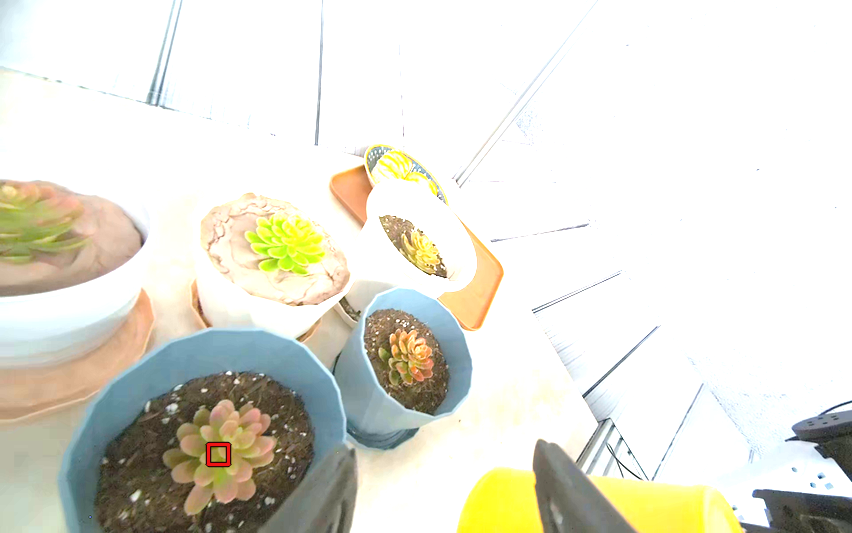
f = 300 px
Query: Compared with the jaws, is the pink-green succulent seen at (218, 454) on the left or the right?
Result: Left
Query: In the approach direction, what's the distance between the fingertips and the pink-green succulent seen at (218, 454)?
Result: About 2.6 in
